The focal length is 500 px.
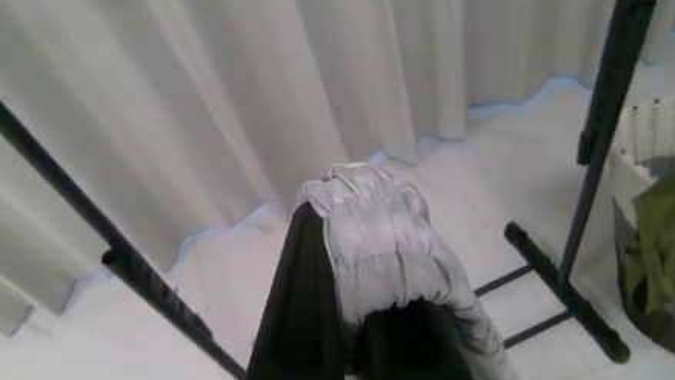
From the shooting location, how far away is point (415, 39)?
1323mm

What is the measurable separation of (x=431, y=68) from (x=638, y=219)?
2.402ft

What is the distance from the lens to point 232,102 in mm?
1242

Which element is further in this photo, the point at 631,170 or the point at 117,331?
the point at 117,331

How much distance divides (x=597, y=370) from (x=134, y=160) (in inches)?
48.92

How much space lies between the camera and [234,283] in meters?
1.448

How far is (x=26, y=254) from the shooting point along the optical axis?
139.3 cm

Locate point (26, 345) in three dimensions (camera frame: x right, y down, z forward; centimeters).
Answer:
(-97.8, 48.8, 144.8)

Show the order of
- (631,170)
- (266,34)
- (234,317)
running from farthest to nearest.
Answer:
(234,317) > (266,34) > (631,170)

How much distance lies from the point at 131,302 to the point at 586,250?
4.220ft

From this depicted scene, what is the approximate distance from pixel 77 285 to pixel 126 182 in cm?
48.5

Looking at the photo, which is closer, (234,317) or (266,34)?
(266,34)

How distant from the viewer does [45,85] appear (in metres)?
1.072

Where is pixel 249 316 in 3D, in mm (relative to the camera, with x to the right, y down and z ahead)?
(-246, 354, 1359)

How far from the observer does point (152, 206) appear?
4.756ft

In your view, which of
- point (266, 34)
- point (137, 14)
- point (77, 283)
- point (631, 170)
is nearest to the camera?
point (631, 170)

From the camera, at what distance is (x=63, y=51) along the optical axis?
104.9cm

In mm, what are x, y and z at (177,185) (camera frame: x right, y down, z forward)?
(-472, -13, 1437)

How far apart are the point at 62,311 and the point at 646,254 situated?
156.1 cm

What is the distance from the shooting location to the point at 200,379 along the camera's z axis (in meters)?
1.273

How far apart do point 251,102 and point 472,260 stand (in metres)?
0.712

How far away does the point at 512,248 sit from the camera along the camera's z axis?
133.9 centimetres

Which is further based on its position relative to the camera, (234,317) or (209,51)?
(234,317)
